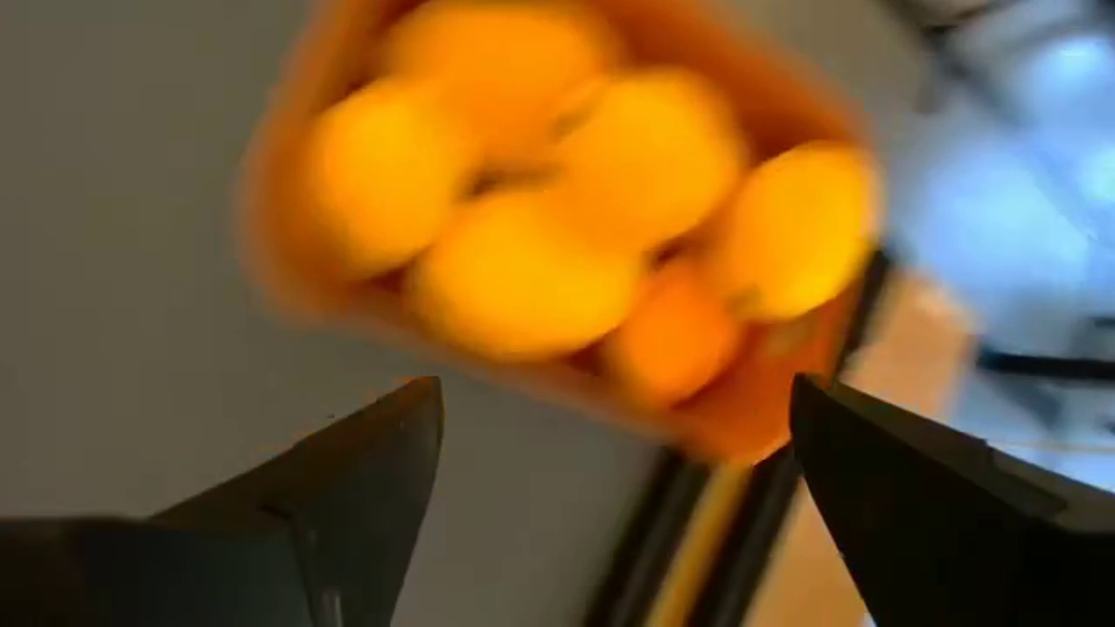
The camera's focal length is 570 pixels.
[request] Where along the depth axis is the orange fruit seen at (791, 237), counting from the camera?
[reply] The camera is 22.3 centimetres from the orange fruit seen at (791, 237).
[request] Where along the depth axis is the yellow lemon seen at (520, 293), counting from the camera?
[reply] The camera is 19.8 centimetres from the yellow lemon seen at (520, 293).
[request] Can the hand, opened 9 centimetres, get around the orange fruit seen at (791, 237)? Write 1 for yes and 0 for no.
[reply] 1
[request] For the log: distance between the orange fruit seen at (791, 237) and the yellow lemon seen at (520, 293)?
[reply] That's roughly 11.1 centimetres.
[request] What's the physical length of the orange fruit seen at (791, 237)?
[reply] That's around 8.4 centimetres.
